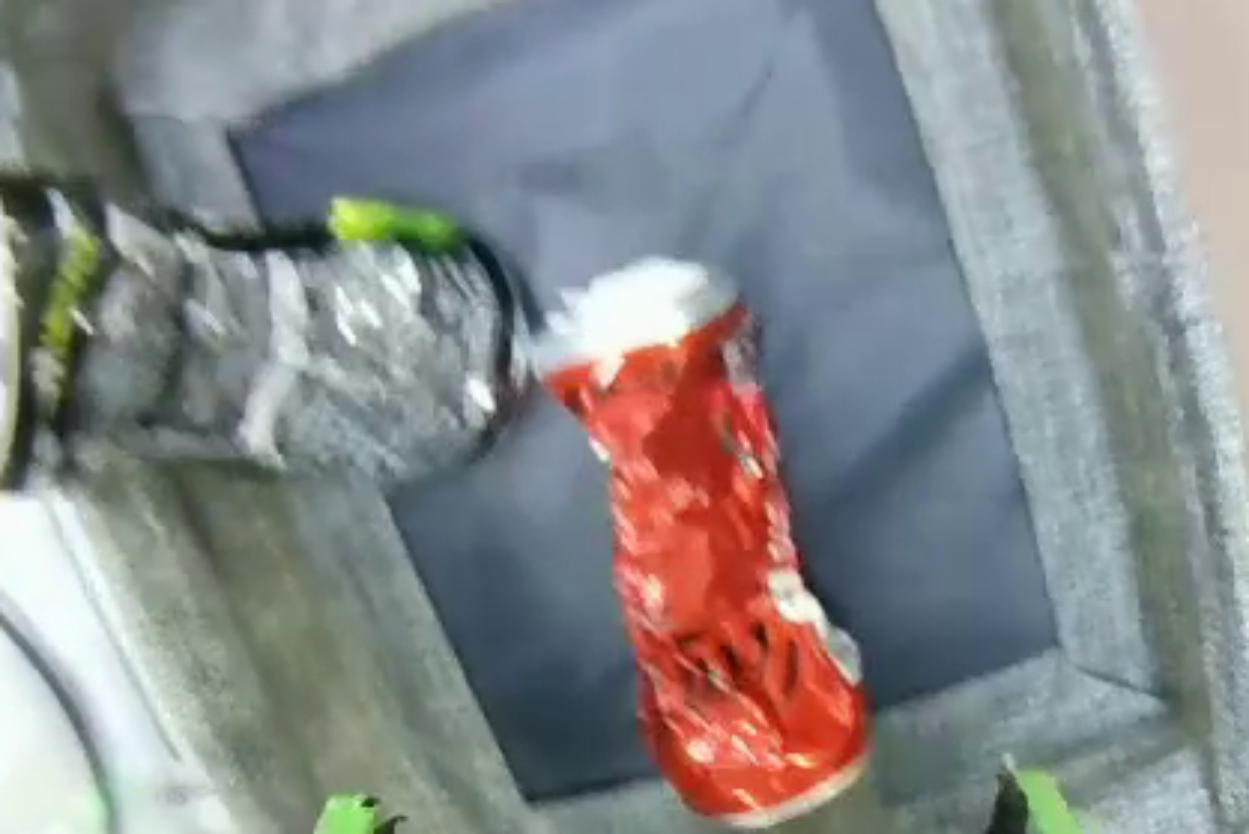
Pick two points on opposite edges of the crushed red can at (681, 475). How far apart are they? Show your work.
True span ≈ 12.8 cm
Edge pixels: (616, 272), (789, 813)
Apparent span = √((789 − 616)² + (813 − 272)²) = 568 px
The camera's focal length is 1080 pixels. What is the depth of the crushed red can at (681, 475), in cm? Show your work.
Distance from the camera = focal length × true span / apparent span = 1080 × 12.8 / 568 = 24.3 cm
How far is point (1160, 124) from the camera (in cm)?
16.9
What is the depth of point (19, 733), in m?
0.42
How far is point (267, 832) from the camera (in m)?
0.22
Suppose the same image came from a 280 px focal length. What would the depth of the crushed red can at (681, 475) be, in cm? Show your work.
Distance from the camera = focal length × true span / apparent span = 280 × 12.8 / 568 = 6.3 cm
